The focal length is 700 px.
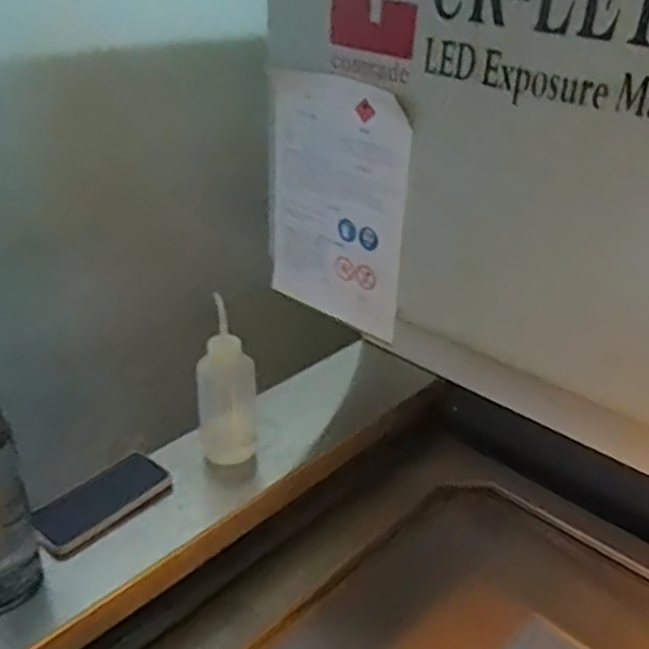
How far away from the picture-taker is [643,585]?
926 mm

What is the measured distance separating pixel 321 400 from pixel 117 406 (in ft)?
1.874

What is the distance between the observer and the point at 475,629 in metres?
0.953

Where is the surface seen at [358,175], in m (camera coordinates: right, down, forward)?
(0.038, -0.167, 0.786)

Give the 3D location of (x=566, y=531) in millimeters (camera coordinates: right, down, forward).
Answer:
(341, 292, 980)

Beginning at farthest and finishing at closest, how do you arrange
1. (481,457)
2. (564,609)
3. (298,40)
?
(481,457)
(564,609)
(298,40)

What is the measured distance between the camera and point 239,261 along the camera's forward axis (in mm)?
1498

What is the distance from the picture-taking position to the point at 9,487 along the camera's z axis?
0.701 m

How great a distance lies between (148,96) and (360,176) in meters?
0.595

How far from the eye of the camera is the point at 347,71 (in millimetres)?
745

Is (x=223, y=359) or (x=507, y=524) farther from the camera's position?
(x=507, y=524)

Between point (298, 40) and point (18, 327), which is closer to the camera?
point (298, 40)

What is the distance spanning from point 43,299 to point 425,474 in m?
0.767

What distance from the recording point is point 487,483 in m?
1.008

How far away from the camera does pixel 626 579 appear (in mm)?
939

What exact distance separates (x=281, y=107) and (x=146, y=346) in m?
0.790

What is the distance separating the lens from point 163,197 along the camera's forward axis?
1.344m

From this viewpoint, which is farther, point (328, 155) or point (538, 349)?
point (328, 155)

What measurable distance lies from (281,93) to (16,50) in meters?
0.458

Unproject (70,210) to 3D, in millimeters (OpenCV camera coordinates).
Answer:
(-441, -198, 1236)

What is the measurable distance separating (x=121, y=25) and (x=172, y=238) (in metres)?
0.395

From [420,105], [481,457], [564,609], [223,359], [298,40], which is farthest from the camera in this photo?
[481,457]

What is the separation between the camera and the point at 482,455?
1.091 m
